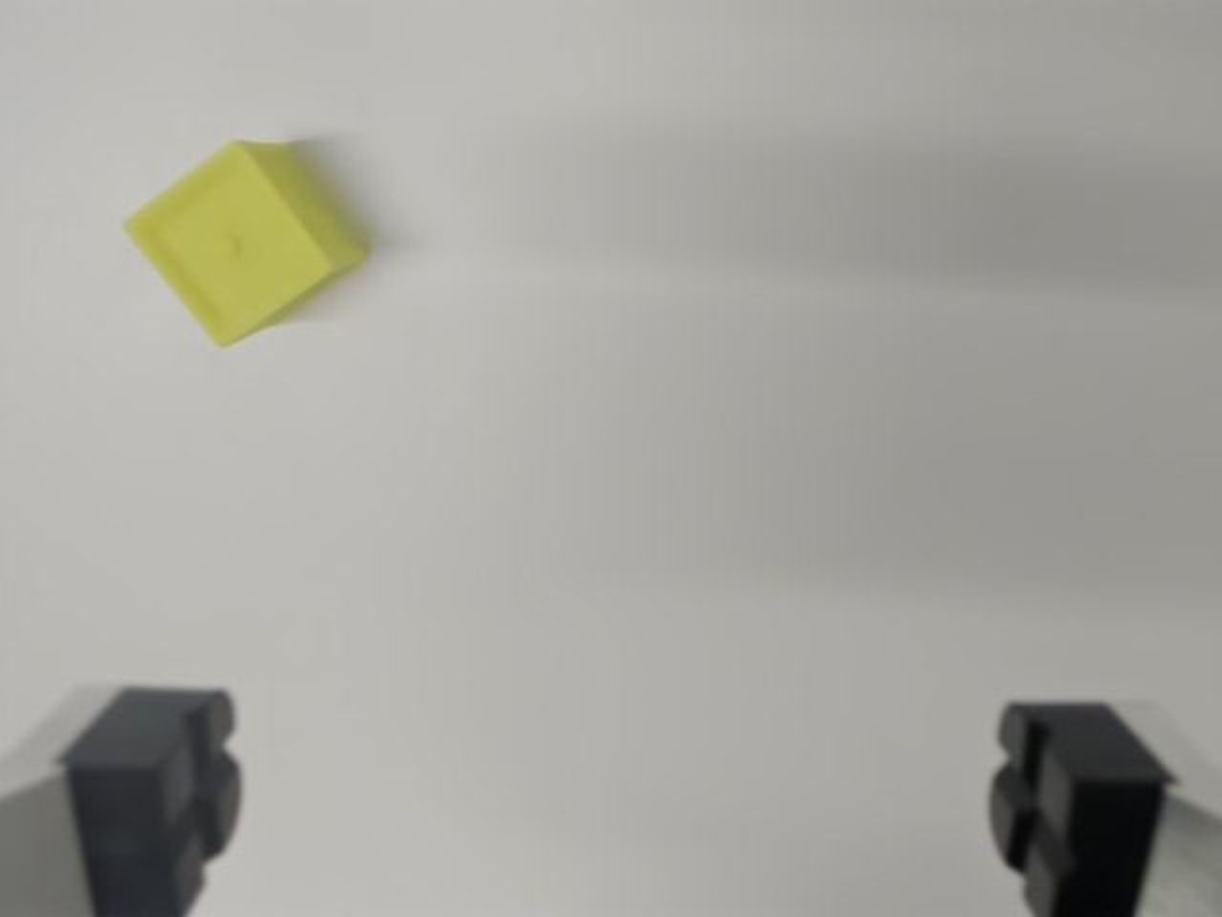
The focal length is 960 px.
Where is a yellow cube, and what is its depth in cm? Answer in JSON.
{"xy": [239, 239], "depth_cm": 35.3}
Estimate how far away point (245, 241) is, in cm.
35.4
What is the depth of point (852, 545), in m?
0.43
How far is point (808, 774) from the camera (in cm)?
46.5
